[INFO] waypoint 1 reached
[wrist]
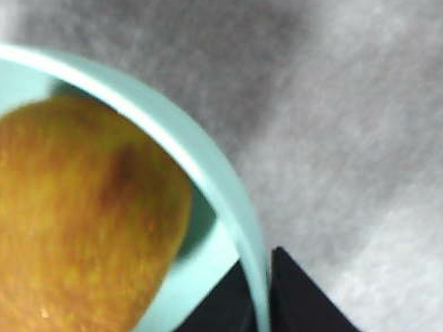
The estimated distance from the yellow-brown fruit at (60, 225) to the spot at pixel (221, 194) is 4 cm.
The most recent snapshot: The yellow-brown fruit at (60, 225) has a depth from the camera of 11 cm.
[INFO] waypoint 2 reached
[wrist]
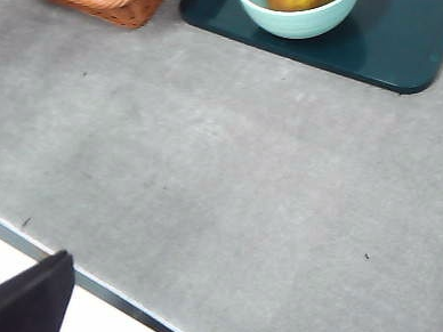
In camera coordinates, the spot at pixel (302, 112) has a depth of 44 cm.
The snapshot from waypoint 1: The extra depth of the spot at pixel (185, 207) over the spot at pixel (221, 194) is 4 cm.
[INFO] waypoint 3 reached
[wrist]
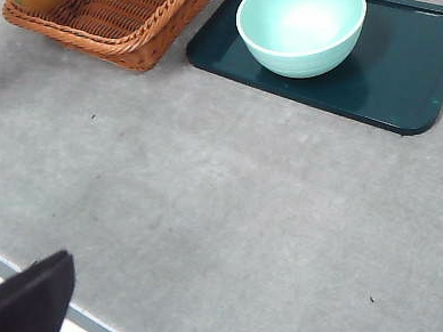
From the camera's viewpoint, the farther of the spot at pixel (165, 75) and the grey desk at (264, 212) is the spot at pixel (165, 75).
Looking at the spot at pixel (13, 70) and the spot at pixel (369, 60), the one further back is the spot at pixel (13, 70).
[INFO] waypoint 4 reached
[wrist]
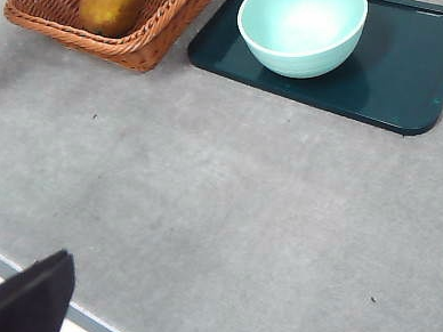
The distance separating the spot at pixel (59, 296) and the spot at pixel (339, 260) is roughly 30 cm.
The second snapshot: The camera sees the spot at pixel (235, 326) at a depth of 36 cm.
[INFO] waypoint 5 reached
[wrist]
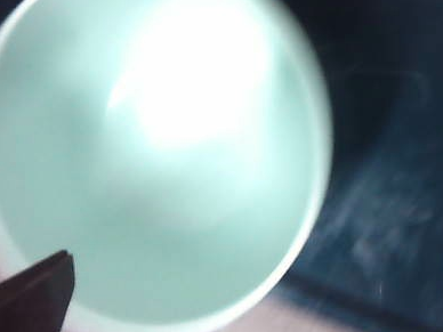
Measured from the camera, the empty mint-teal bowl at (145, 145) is 22 cm away.
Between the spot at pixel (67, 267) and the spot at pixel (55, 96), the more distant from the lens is the spot at pixel (55, 96).
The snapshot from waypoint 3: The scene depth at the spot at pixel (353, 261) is 38 cm.
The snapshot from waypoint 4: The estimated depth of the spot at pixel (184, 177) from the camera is 46 cm.
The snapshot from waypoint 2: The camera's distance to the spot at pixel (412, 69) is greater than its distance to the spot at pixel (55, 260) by 31 cm.
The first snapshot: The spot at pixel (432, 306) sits 15 cm from the camera.
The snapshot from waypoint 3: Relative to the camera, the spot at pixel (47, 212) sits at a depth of 47 cm.
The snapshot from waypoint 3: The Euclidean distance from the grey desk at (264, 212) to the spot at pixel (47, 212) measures 19 cm.
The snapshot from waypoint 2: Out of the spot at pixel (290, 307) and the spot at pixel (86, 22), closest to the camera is the spot at pixel (290, 307).
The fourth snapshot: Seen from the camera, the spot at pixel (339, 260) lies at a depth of 38 cm.
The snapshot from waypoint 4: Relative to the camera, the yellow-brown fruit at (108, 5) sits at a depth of 53 cm.
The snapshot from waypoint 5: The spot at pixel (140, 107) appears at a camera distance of 22 cm.
